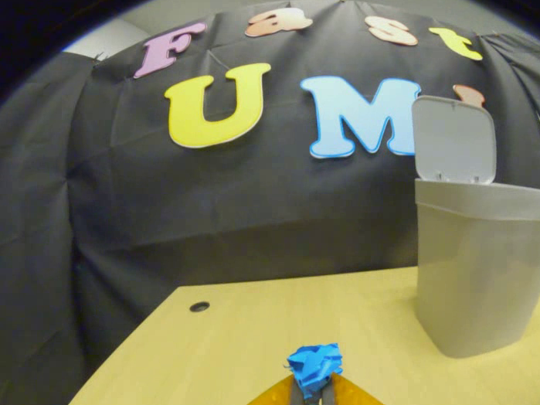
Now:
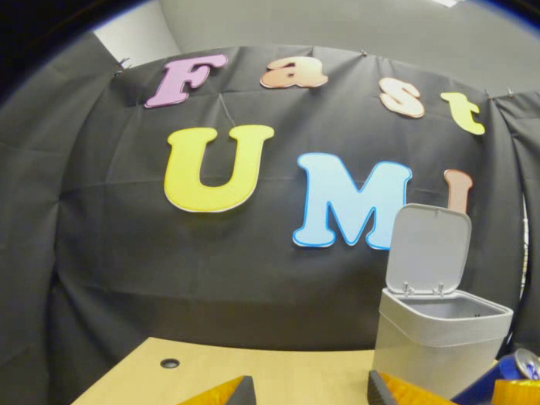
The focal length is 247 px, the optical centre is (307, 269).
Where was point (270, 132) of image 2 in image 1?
[267, 67]
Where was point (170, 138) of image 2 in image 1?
[166, 93]
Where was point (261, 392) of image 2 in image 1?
[299, 319]
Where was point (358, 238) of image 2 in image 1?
[378, 145]
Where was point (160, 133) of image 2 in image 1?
[155, 92]
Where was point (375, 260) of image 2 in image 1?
[401, 167]
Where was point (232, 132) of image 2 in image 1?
[228, 74]
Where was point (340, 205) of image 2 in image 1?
[353, 117]
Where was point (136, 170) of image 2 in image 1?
[137, 126]
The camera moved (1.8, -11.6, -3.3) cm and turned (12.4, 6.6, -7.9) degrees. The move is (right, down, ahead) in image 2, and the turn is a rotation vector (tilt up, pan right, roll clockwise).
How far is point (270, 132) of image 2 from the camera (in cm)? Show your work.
In image 1: (267, 67)
Lens distortion: too large to triangulate
Depth by eye ≈ 67.5 cm
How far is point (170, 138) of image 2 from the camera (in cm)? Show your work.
In image 1: (166, 93)
Lens distortion: too large to triangulate
Depth by eye ≈ 62.7 cm
